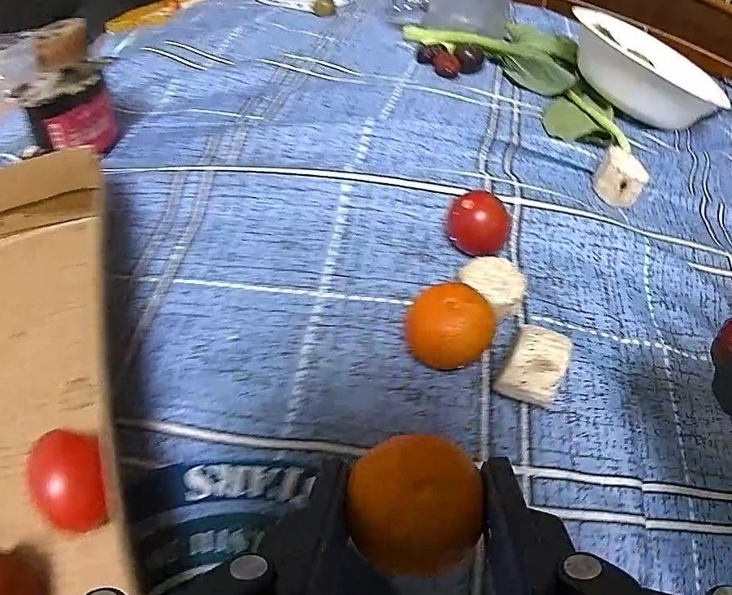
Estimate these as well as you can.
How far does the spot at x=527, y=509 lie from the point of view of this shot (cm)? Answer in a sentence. From the lens, the spot at x=527, y=509 is about 9.0 cm away.
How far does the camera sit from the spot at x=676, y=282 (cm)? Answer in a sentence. The depth of the spot at x=676, y=282 is 22.5 cm.
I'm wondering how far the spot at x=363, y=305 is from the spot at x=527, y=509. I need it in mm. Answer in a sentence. The spot at x=527, y=509 and the spot at x=363, y=305 sit about 127 mm from each other.
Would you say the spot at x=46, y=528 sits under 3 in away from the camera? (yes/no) No.
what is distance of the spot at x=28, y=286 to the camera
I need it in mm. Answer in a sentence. The spot at x=28, y=286 lies at roughly 199 mm from the camera.
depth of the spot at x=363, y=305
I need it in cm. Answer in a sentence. The camera is separated from the spot at x=363, y=305 by 20.6 cm.
